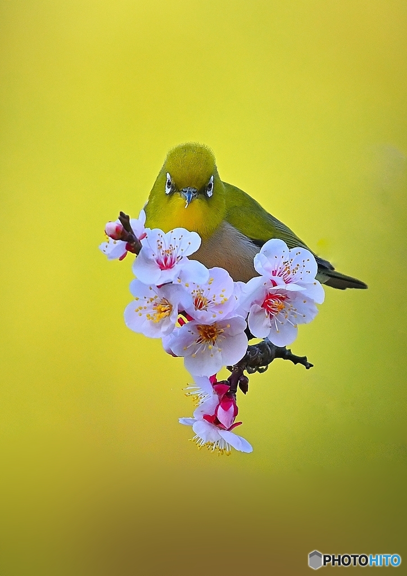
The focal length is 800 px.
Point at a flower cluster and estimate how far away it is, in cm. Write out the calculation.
Pixel: (212, 314)
Opposite edges: (141, 212), (252, 449)
Size in pixels = √((252 − 141)² + (449 − 212)²) = 262 px
True size ≈ 6.9 cm
Depth = focal length × true size ÷ size in pixels = 800 × 6.9 ÷ 262 = 21.1 cm
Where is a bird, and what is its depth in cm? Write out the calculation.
Pixel: (221, 216)
Opposite edges: (158, 175), (366, 287)
Size in pixels = √((366 − 158)² + (287 − 175)²) = 236 px
True size ≈ 8.2 cm
Depth = focal length × true size ÷ size in pixels = 800 × 8.2 ÷ 236 = 27.8 cm
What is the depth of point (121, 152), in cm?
38.3
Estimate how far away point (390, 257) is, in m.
0.368
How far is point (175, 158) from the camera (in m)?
0.261
